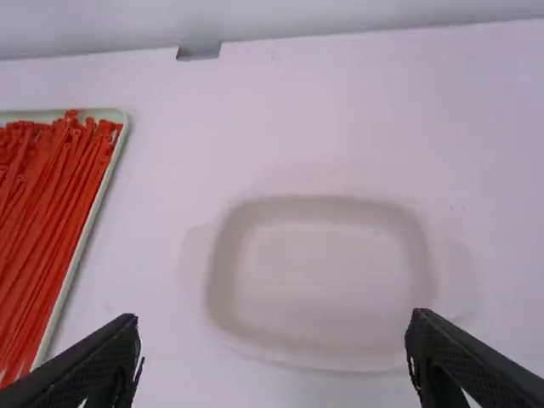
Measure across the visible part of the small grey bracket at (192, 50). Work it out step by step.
Physical size ≈ 6.6 cm
Opposite edges: (176, 52), (220, 49)
Apparent size = √((220 − 176)² + (52 − 49)²) = 44 px
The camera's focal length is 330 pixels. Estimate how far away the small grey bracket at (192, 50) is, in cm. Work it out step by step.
Depth = focal length × physical size / apparent size = 330 × 6.6 / 44 = 49.5 cm
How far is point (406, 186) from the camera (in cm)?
33.1
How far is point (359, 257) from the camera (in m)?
0.304
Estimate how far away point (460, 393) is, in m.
0.080
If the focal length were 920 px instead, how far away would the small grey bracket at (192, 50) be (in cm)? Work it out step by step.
Depth = focal length × physical size / apparent size = 920 × 6.6 / 44 = 138.0 cm
